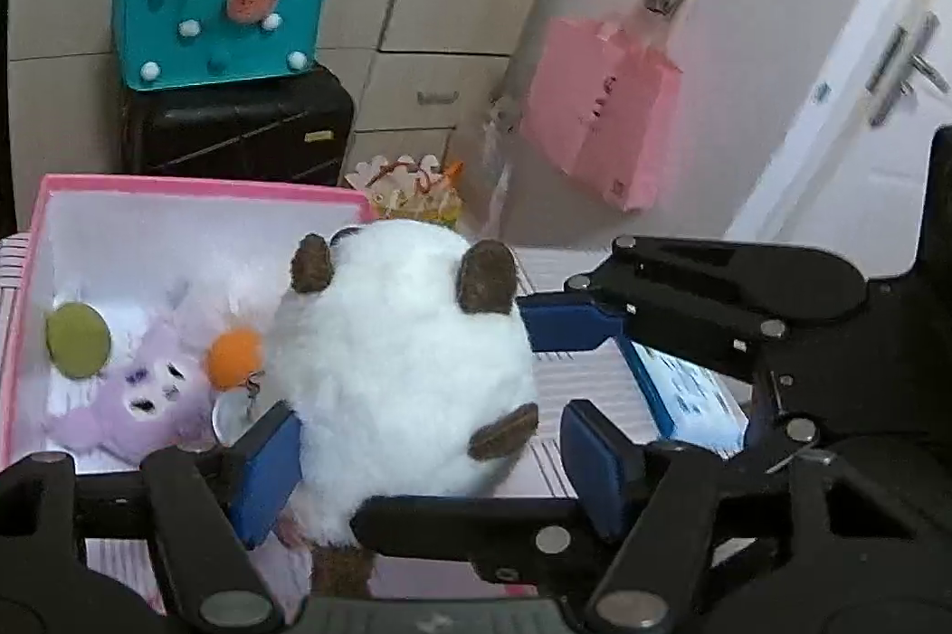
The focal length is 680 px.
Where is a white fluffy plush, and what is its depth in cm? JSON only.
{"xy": [405, 368], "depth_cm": 13.8}
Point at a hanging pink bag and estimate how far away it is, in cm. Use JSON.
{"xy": [604, 115], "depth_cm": 114.4}
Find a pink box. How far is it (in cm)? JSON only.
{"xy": [188, 187], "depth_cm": 38.1}
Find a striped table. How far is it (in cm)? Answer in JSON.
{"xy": [582, 373], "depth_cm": 52.6}
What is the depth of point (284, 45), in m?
0.948
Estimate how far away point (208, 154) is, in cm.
93.7
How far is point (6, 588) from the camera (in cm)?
5.4
